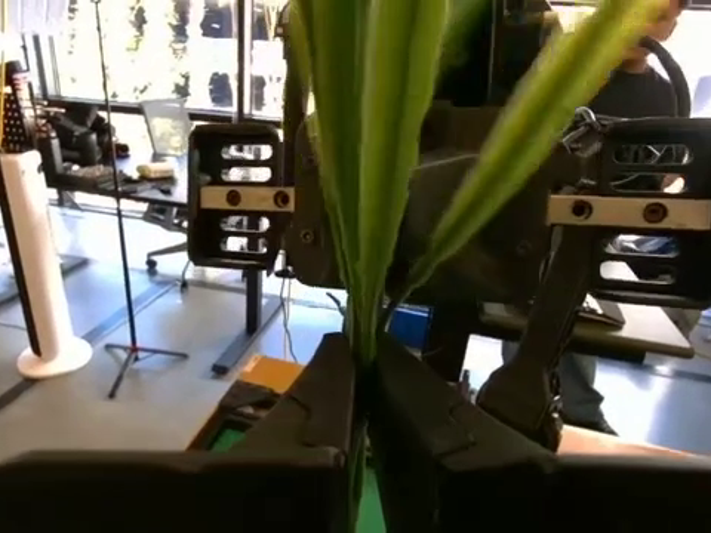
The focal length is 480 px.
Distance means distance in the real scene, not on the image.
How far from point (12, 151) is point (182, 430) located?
1.241m

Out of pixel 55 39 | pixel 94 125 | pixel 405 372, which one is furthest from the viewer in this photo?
pixel 55 39

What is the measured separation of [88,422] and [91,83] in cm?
250.0

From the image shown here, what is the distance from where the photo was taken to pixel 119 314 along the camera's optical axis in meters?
2.459

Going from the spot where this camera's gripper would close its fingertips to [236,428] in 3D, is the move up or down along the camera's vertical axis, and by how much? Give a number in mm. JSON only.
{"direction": "down", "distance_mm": 199}

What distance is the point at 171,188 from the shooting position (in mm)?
1918

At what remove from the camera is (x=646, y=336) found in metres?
0.855

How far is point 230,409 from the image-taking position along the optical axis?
64.8cm

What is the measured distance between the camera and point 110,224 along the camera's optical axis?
3.542 meters

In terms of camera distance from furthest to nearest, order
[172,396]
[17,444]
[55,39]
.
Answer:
[55,39] > [172,396] > [17,444]

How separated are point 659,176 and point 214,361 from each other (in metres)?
2.214

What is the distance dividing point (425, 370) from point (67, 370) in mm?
2356

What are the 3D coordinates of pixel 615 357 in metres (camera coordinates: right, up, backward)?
(0.442, -0.156, -0.852)

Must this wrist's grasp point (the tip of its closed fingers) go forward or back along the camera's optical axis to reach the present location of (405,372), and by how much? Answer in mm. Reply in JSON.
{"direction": "back", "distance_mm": 28}

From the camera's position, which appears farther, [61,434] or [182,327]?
[182,327]

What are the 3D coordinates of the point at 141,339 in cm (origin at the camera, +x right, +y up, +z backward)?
(-105.5, -36.1, -227.6)

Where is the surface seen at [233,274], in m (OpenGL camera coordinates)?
(-0.781, -0.052, -2.997)

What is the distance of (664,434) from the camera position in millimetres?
2085

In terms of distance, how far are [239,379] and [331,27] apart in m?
0.693

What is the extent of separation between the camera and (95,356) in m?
2.127

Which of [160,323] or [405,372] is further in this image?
[160,323]

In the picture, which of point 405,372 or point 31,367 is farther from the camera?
point 31,367

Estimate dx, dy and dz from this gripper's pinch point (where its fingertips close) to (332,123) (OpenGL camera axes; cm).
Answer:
(-0.6, 4.6, 2.3)

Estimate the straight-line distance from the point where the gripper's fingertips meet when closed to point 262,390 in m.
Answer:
0.618

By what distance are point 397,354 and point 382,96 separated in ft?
0.152

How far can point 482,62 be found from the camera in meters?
0.183

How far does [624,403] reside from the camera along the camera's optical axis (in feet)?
7.387
